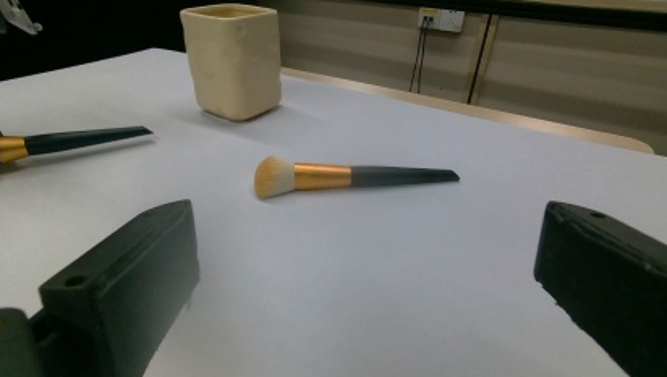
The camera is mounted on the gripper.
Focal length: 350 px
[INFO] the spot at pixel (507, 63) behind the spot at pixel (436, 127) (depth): 36.9 inches.
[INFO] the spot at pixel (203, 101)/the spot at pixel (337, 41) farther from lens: The spot at pixel (337, 41).
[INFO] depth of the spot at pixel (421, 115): 16.9 inches.
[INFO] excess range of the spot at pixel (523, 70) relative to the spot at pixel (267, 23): 37.9 inches.
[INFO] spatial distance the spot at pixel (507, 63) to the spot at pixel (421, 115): 44.8 inches.
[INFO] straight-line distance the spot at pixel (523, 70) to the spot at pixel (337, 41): 30.5 inches.
